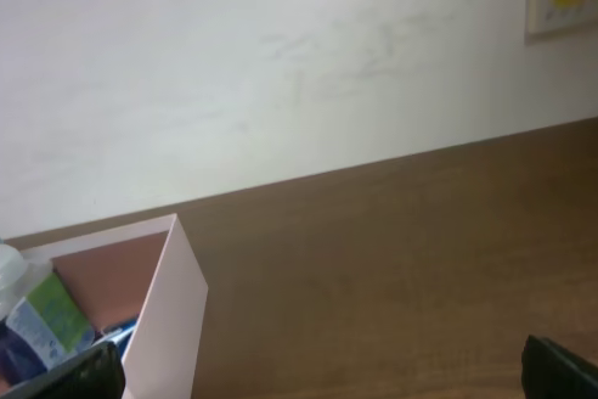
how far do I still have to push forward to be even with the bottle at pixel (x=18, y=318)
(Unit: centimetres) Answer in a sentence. The axial distance from the jaws to the bottle at pixel (x=18, y=318) is 15.9 cm.
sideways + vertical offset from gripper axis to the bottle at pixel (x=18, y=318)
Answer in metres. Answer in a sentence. The sideways and vertical offset from the gripper's axis to the bottle at pixel (x=18, y=318) is 0.218 m to the left and 0.117 m down.
